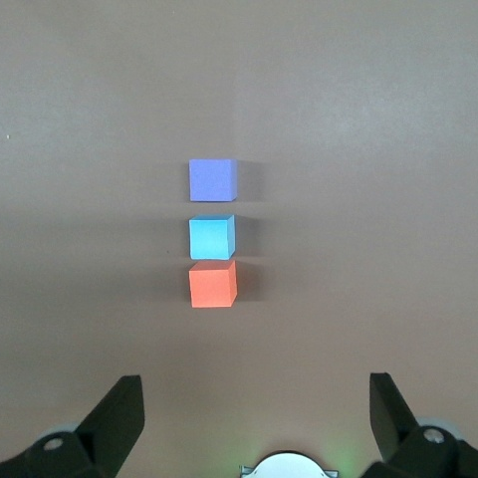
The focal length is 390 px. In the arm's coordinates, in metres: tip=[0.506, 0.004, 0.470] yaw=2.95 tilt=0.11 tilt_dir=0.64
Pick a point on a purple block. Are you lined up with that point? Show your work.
Purple block: at (213, 181)
Where the gripper would land: (293, 220)
Gap right in the picture ~ -0.113 m
Gap up in the picture ~ 0.067 m
Picture right, in the arm's axes = (cos(yaw), sin(yaw)) = (cos(2.95), sin(2.95)) = (-0.982, 0.190)
Picture up, in the arm's axes = (-sin(yaw), cos(yaw)) = (-0.190, -0.982)
Move = gap right * picture right + gap up * picture up = -0.113 * (-0.982, 0.190) + 0.067 * (-0.190, -0.982) = (0.098, -0.087) m
Target = tip + move = (0.506, 0.004) + (0.098, -0.087) = (0.604, -0.083) m
Length of the move = sqrt(0.098**2 + (-0.087)**2) = 0.131 m
Lined up (within 0.02 m)? 0.131 >= 0.02, so no
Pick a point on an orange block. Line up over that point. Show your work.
Orange block: at (213, 284)
Where the gripper would land: (293, 220)
Gap right in the picture ~ -0.121 m
Gap up in the picture ~ -0.090 m
Picture right, in the arm's axes = (cos(yaw), sin(yaw)) = (cos(2.95), sin(2.95)) = (-0.982, 0.190)
Picture up, in the arm's axes = (-sin(yaw), cos(yaw)) = (-0.190, -0.982)
Move = gap right * picture right + gap up * picture up = -0.121 * (-0.982, 0.190) + (-0.090) * (-0.190, -0.982) = (0.136, 0.065) m
Target = tip + move = (0.506, 0.004) + (0.136, 0.065) = (0.642, 0.069) m
Length of the move = sqrt(0.136**2 + 0.065**2) = 0.151 m
Lined up before moving (within 0.02 m)? 0.151 >= 0.02, so no
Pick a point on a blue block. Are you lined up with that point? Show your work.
Blue block: at (211, 237)
Where the gripper would land: (293, 220)
Gap right in the picture ~ -0.120 m
Gap up in the picture ~ -0.016 m
Picture right, in the arm's axes = (cos(yaw), sin(yaw)) = (cos(2.95), sin(2.95)) = (-0.982, 0.190)
Picture up, in the arm's axes = (-sin(yaw), cos(yaw)) = (-0.190, -0.982)
Move = gap right * picture right + gap up * picture up = -0.120 * (-0.982, 0.190) + (-0.016) * (-0.190, -0.982) = (0.121, -0.007) m
Target = tip + move = (0.506, 0.004) + (0.121, -0.007) = (0.627, -0.003) m
Length of the move = sqrt(0.121**2 + (-0.007)**2) = 0.121 m
Lined up (within 0.02 m)? 0.121 >= 0.02, so no
